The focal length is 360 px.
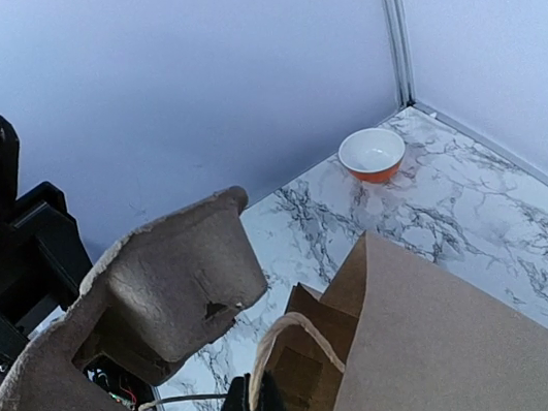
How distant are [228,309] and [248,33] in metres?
0.526

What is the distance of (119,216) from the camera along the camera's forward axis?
62.1cm

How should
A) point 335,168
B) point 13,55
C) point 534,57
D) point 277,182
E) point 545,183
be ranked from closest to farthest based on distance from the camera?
1. point 13,55
2. point 534,57
3. point 545,183
4. point 335,168
5. point 277,182

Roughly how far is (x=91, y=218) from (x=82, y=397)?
574 mm

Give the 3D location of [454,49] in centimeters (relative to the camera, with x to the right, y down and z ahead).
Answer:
(34.5, -29.3, 57.3)

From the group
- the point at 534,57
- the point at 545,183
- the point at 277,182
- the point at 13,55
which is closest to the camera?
the point at 13,55

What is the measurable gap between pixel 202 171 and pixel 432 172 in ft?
1.384

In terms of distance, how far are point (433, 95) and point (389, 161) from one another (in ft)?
0.802

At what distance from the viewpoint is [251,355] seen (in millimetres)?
471

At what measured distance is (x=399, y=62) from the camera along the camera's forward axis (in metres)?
0.714

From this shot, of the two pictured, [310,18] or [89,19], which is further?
[310,18]

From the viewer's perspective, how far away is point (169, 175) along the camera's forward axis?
0.628m

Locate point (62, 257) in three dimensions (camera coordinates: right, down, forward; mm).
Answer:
(-99, 24, 145)

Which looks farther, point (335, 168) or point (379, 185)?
point (335, 168)

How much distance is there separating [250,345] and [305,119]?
0.441 metres

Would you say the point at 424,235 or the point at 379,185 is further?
the point at 379,185

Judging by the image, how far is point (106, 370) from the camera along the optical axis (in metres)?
0.473

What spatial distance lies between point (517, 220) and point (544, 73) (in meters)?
0.235

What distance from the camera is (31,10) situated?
1.225 ft

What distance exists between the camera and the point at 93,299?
11.3 centimetres

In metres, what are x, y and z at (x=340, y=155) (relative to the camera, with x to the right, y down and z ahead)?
(0.116, -0.087, 0.616)

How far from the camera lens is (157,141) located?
0.584 meters

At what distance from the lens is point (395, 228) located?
542 mm
